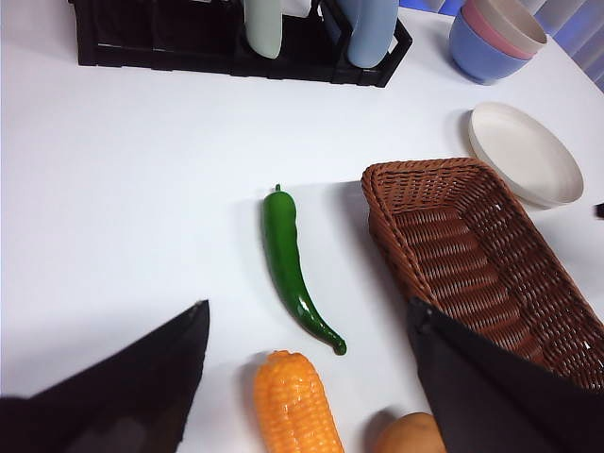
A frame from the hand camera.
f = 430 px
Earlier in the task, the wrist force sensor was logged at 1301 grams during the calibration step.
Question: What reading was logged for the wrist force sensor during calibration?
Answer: The wrist force sensor was logged at 1301 grams.

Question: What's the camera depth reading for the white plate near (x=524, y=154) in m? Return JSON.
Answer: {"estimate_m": 0.676}

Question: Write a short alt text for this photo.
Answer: A gripper reaches over a white table with toy-like vegetables, a woven basket and some dishes.

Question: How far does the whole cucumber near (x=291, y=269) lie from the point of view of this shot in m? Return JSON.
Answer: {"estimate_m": 0.379}

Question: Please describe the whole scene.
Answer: A white tabletop is seen from above, with dark gripper fingers at the bottom edge. A long green vegetable and an orange corn cob lie near the middle, with a rounded orange-brown object partly in view beside the gripper. A brown woven basket, a pale plate and stacked bowls are on the right, and a black rack with dishes is at the top.

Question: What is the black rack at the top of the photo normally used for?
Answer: Holding dishes upright

